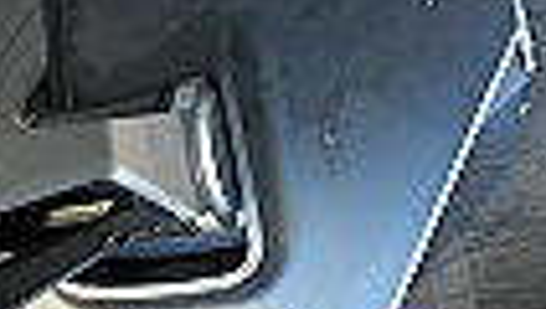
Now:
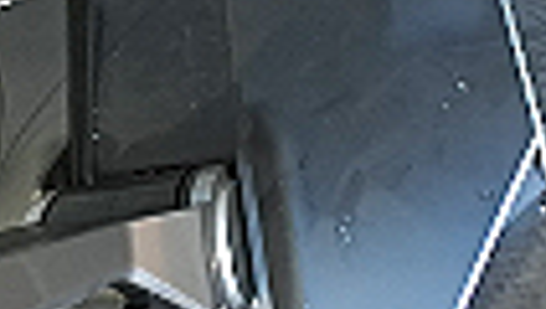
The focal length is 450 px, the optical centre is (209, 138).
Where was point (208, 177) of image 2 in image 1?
[188, 90]
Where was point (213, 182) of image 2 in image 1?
[193, 93]
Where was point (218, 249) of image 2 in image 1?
[202, 155]
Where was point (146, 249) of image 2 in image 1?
[127, 148]
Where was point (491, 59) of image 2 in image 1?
out of view
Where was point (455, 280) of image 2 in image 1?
[435, 178]
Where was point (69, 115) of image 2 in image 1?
[47, 43]
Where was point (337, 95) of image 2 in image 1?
[318, 0]
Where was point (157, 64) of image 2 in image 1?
out of view
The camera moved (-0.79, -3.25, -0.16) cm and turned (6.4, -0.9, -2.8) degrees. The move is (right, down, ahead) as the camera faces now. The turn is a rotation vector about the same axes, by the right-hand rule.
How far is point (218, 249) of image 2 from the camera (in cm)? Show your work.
In image 1: (202, 155)
Lens distortion: small
Corrected for the turn = (202, 155) rotated by (-6.4, 0.9, 2.8) degrees = (207, 206)
Disparity in y = 206 - 249 = -43 px
Pixels from centre = 206 - 138 = 68 px
Depth = (focal length * move down - pixels from centre * move ahead) / disparity = (450 * (-3.25) - 68 * (-0.16)) / (-43) = (-1462.5 - (-10.88)) / (-43) = -1451.62 / (-43) = 33.8 cm
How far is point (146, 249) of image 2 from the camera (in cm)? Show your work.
In image 1: (127, 148)
Lens distortion: small
Corrected for the turn = (127, 148) rotated by (-6.4, 0.9, 2.8) degrees = (132, 195)
Disparity in y = 195 - 249 = -54 px
Pixels from centre = 195 - 138 = 57 px
Depth = (focal length * move down - pixels from centre * move ahead) / disparity = (450 * (-3.25) - 57 * (-0.16)) / (-54) = (-1462.5 - (-9.12)) / (-54) = -1453.38 / (-54) = 26.9 cm
